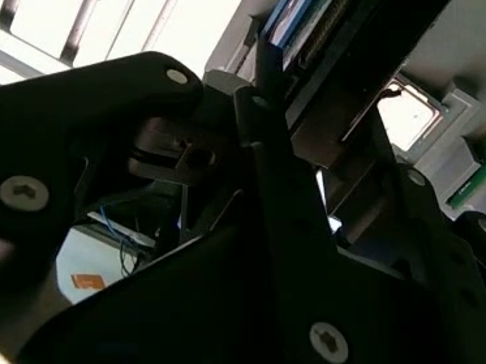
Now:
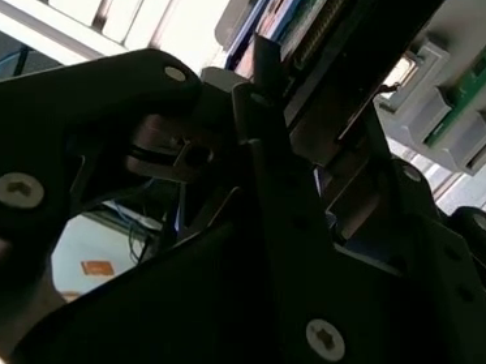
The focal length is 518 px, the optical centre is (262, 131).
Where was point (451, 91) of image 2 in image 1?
[480, 144]
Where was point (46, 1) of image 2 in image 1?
[7, 29]
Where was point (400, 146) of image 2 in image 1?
hidden
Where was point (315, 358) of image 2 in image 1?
on the gripper
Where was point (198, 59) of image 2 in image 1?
hidden
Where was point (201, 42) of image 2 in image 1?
hidden
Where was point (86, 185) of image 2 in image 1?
on the gripper
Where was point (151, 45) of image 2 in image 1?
hidden
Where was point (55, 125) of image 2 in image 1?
on the gripper
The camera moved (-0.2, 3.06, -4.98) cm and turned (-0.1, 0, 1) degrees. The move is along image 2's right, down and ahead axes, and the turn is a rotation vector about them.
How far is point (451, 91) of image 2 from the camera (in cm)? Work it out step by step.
Same point in image 1: (480, 144)
Lens distortion: small
Without the rotation = (480, 144) rotated by (0.1, 0, -1) degrees = (480, 139)
Shift in y = 139 − 91 = 48 px
Pixels from centre = 139 − 131 = 8 px
Depth = (focal length × move down − pixels from centre × move ahead) ÷ shift = (518 × 3.06 − 8 × (-4.98)) ÷ 48 = (1585.08 − (-39.84)) ÷ 48 = 1624.92 ÷ 48 = 33.9 cm
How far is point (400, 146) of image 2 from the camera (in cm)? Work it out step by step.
Same point in image 1: hidden, so can't triangulate
Depth by eye ≈ 37.6 cm
